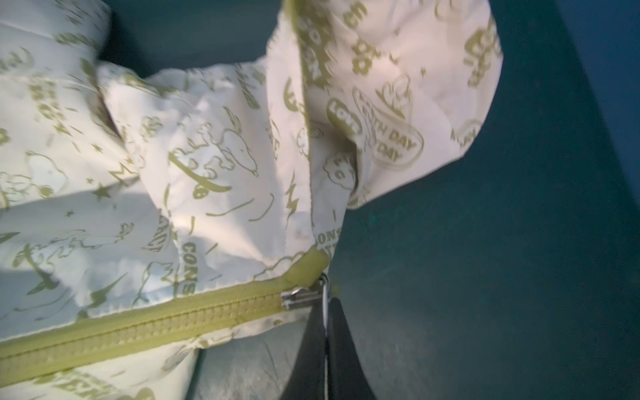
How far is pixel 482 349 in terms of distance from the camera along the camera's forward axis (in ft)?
0.615

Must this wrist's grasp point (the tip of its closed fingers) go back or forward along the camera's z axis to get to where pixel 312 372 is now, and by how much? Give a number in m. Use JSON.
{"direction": "back", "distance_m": 0.035}

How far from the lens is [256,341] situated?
20.0cm

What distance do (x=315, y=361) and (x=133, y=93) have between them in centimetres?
19.6

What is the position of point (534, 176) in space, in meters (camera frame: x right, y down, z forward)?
(0.195, -0.005, 0.206)

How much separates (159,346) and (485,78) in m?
0.243

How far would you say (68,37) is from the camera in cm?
18.7

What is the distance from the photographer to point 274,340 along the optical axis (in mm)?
198

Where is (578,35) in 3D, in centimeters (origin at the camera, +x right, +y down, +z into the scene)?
(25.6, -13.7, 22.3)

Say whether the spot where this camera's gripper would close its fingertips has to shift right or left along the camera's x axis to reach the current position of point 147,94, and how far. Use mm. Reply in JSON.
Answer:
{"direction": "left", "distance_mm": 122}

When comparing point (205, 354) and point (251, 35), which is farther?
point (251, 35)

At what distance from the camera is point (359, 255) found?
207 millimetres

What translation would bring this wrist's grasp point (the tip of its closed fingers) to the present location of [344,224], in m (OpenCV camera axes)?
(0.022, -0.014, 0.117)

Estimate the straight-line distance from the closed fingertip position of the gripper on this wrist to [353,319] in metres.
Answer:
0.125

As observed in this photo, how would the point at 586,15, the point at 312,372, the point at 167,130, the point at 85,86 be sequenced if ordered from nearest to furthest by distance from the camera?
the point at 312,372
the point at 167,130
the point at 85,86
the point at 586,15

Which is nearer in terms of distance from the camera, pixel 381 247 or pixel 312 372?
pixel 312 372

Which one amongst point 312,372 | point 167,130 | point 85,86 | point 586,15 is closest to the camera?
point 312,372

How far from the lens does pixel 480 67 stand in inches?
6.36

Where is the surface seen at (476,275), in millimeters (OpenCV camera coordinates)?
(135, 76, 197)

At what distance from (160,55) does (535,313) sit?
441mm

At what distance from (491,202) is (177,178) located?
0.252 m

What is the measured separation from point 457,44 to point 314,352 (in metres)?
0.191

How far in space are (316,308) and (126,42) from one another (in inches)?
13.70

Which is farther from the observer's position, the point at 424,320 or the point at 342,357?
the point at 424,320

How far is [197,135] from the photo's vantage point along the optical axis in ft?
0.468

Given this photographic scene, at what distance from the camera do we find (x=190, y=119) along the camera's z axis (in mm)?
147

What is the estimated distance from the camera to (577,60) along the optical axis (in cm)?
21.9
